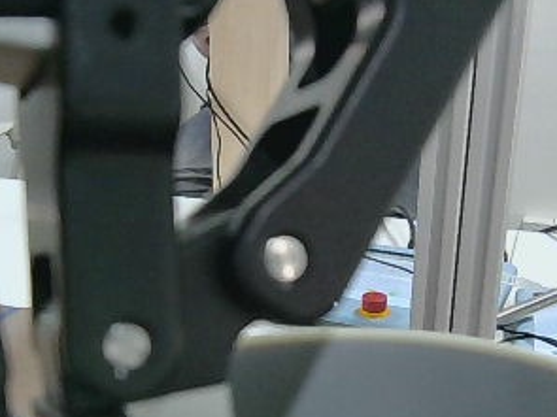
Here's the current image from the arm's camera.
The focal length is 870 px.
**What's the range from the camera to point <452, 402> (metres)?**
0.14 m

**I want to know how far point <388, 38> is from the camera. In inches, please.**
4 in

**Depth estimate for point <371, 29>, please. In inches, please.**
4 in

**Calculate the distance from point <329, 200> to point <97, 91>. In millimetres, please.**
30 mm

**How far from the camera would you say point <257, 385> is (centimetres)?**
14 cm

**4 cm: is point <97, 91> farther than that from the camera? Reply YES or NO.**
YES

